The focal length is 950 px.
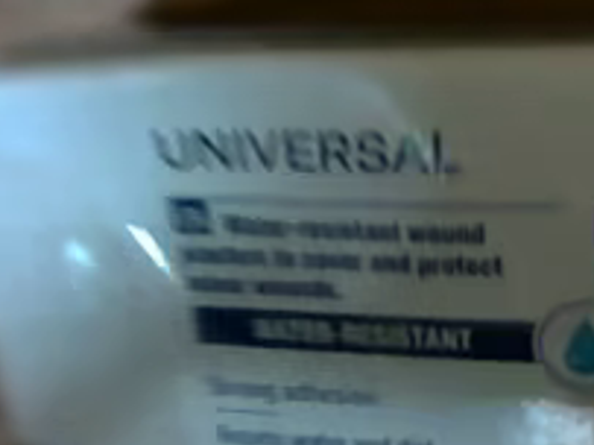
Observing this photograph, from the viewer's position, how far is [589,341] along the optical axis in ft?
0.227

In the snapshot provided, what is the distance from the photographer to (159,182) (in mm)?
73

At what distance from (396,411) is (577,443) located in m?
0.015

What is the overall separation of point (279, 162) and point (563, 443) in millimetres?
31

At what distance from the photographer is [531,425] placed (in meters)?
0.072

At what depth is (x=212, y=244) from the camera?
74 mm

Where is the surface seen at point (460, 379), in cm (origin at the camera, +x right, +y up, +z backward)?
(1.3, -1.2, -7.2)

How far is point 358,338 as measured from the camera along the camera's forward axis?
7.3cm

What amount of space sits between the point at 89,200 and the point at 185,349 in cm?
1.3

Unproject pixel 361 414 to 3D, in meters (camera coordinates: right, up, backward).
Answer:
(0.005, -0.015, -0.075)

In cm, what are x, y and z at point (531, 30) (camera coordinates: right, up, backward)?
(2.5, 2.1, -10.0)

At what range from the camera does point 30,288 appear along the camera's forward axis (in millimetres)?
79

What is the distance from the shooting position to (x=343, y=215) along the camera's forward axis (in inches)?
2.77

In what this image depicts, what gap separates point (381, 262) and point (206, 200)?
1.3 centimetres

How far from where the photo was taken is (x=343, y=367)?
7.4 cm

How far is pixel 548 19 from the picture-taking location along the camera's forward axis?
10.0cm
